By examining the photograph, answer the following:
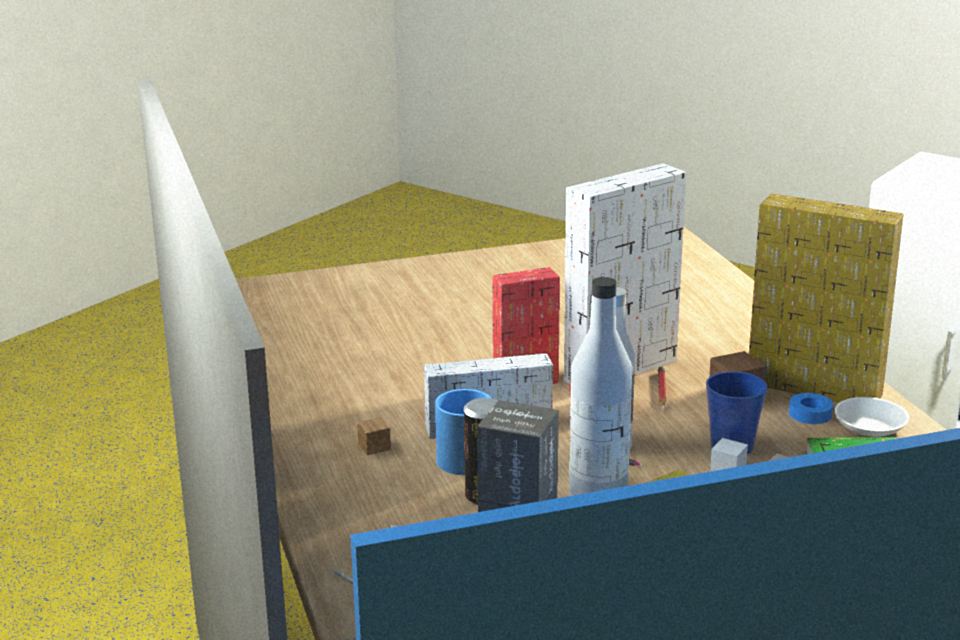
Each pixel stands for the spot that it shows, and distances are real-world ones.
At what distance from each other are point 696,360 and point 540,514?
100.1cm

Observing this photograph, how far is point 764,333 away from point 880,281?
194 millimetres

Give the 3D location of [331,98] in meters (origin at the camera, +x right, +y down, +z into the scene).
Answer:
(-0.507, -0.756, 4.923)

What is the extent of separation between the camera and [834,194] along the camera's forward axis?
14.023 ft

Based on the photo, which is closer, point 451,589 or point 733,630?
point 451,589

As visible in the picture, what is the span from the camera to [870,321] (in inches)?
80.46

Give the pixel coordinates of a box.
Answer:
(527, 315)

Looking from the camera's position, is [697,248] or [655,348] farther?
[697,248]

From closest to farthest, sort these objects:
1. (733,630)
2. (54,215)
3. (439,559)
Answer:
(439,559) < (733,630) < (54,215)

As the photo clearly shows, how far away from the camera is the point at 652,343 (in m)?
2.199

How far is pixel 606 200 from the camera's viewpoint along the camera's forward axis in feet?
6.707

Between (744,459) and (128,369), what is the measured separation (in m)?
2.361

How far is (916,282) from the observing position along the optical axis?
10.404 feet

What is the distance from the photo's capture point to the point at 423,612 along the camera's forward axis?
129.7 centimetres

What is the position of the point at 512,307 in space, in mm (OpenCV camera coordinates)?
(47, -18, 2102)

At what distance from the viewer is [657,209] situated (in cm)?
211.0

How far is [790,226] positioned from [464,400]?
527 mm

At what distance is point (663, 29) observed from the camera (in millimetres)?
4441
